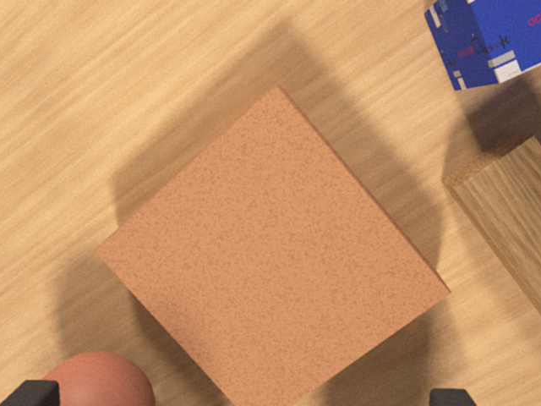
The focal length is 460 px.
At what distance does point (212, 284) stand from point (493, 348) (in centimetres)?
17.1

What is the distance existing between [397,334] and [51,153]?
0.780ft

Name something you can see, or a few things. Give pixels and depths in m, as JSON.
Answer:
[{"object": "box", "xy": [271, 260], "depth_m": 0.241}]

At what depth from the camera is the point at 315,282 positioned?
241mm

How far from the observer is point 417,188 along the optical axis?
258mm

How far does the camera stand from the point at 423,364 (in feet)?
0.911

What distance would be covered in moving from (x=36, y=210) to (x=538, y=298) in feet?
0.961

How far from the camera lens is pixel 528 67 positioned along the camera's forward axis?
0.177 metres

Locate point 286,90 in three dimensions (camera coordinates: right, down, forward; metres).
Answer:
(0.009, -0.063, 0.256)

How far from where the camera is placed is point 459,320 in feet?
0.886

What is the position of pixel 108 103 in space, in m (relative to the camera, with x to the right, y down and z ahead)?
(-0.095, -0.058, 0.269)

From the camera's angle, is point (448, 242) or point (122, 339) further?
point (122, 339)

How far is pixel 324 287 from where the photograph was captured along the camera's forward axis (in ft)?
0.791

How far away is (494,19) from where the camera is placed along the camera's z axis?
0.575 feet

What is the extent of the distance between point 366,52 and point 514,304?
0.168 m

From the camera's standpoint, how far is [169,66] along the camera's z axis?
26.1 cm

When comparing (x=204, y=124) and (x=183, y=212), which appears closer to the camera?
(x=183, y=212)

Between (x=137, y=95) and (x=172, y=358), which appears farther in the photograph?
(x=172, y=358)
